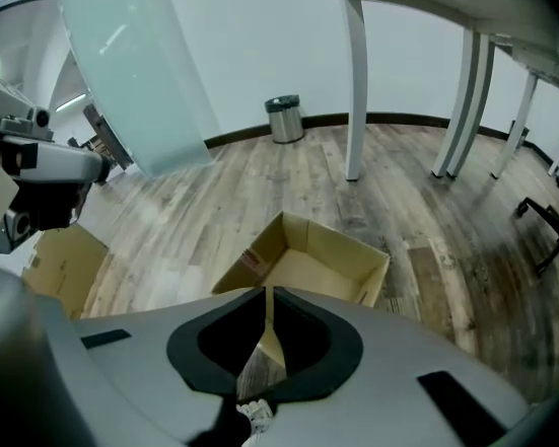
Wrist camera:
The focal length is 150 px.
Prompt: The box at (372, 268) is how far from the camera, in centimetres?
Response: 33.1

Prompt: The point at (186, 210) is how far from the camera, in centimetres?
Response: 77.7

Prompt: The point at (222, 214) is how far from the camera, in centimetres?
Response: 69.2

Prompt: The point at (136, 151) is how far from the camera, in centimetres?
Response: 102.8

Prompt: The point at (367, 201) is how far from the camera, in centimetres?
Response: 57.2

Prompt: The point at (144, 289) is how far from the camera, in centimetres?
Response: 51.9

Prompt: Tell me the distance from the camera to the point at (360, 149). Give it in centimetres.
Response: 52.3

